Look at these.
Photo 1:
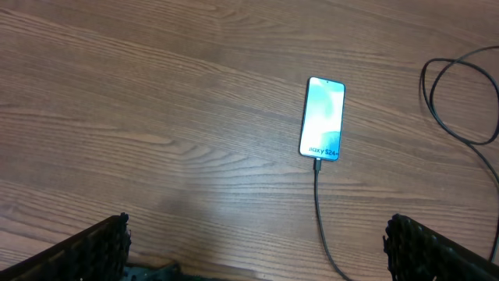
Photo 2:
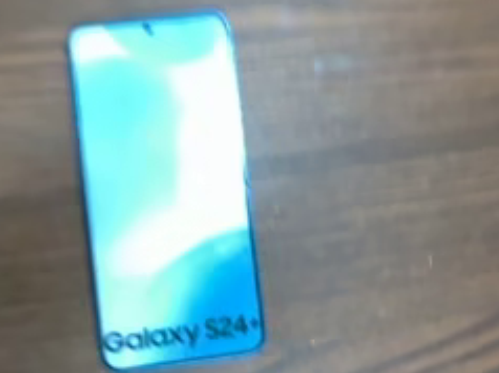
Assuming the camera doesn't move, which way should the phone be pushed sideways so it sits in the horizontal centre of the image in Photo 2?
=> Right.
